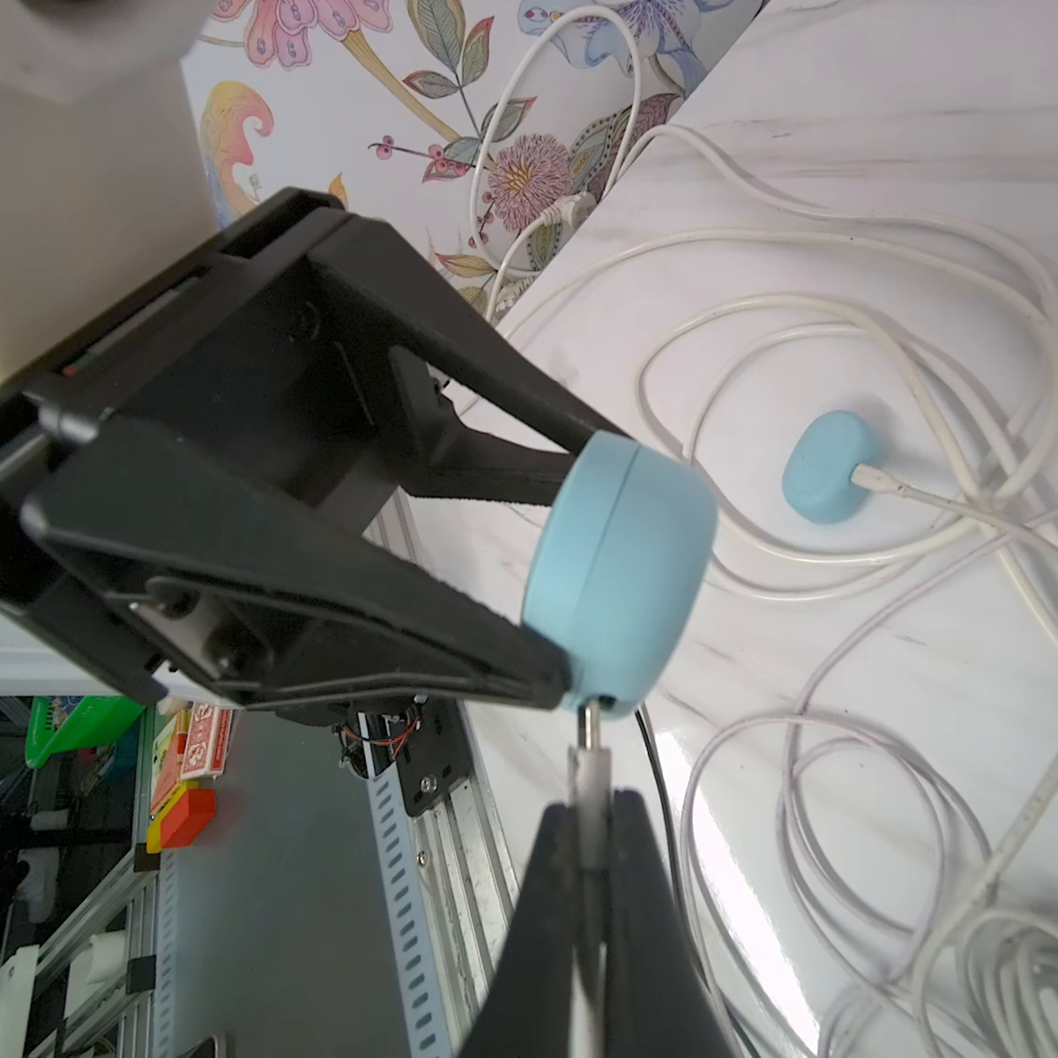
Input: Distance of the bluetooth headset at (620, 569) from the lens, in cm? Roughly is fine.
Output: Roughly 9 cm
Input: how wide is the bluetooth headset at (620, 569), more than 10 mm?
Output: Yes
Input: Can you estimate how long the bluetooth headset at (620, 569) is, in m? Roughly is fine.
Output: Roughly 0.04 m
